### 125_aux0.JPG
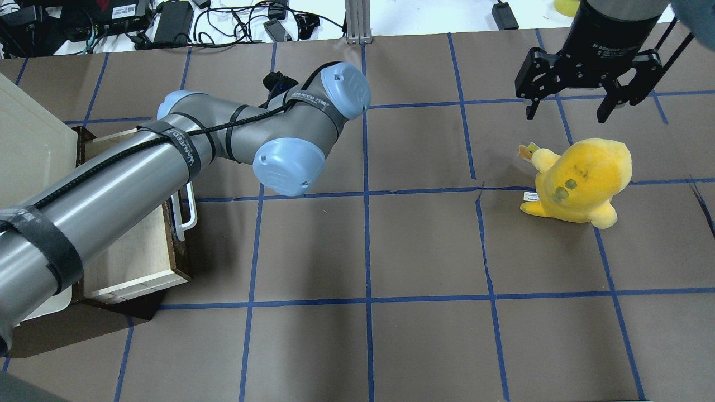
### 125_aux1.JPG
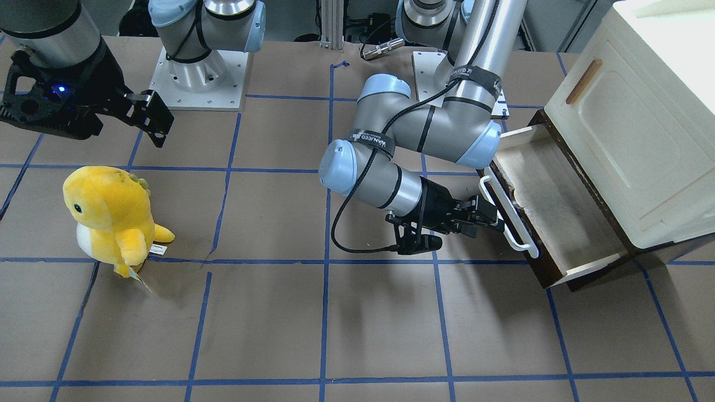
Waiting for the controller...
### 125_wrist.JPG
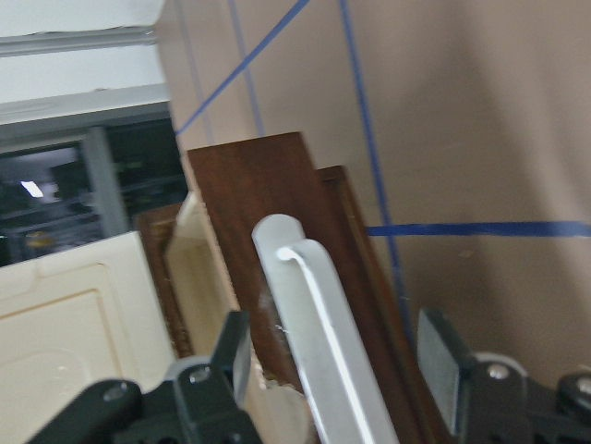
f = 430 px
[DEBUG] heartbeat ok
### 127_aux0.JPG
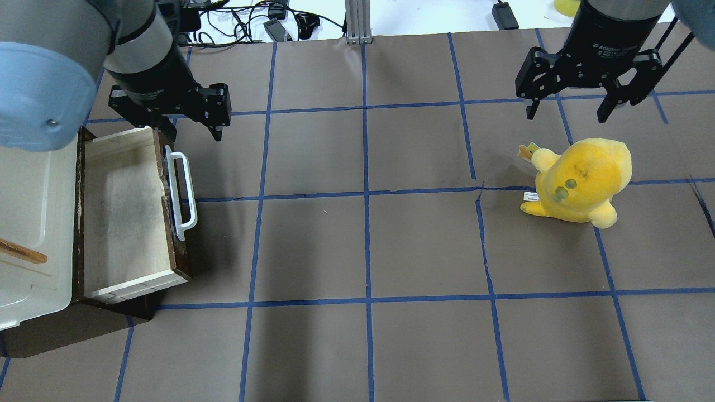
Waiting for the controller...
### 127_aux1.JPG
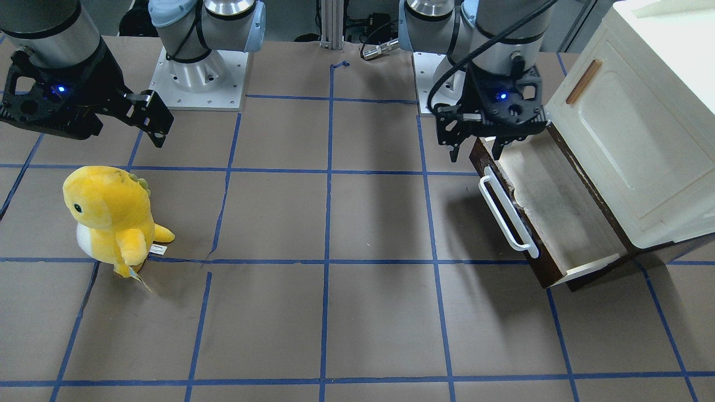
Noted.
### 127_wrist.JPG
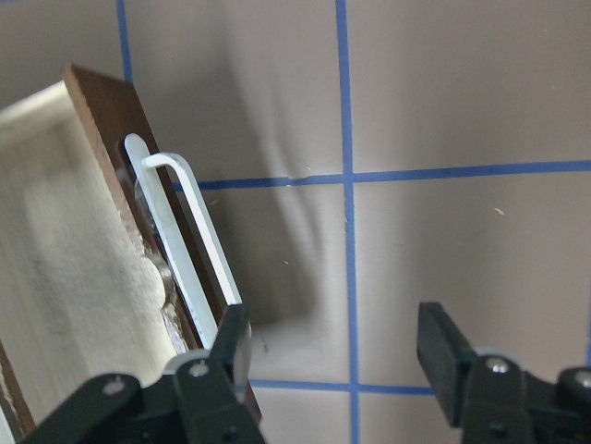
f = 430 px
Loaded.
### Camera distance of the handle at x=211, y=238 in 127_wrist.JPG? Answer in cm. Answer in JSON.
{"value_cm": 32.0}

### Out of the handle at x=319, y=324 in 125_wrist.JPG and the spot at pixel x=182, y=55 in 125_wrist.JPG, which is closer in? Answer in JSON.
{"value": "handle at x=319, y=324 in 125_wrist.JPG"}

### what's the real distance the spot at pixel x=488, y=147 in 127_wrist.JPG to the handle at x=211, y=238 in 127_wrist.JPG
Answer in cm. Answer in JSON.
{"value_cm": 27.6}

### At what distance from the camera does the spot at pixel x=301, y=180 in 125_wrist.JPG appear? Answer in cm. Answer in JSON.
{"value_cm": 29.5}

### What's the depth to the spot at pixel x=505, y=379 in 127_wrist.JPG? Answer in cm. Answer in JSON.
{"value_cm": 10.3}

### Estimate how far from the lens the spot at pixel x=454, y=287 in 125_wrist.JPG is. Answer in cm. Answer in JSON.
{"value_cm": 36.7}

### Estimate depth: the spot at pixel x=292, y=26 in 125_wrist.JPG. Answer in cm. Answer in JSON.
{"value_cm": 49.8}

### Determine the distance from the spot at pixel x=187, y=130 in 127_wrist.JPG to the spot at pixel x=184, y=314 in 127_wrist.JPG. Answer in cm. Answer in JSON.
{"value_cm": 22.9}

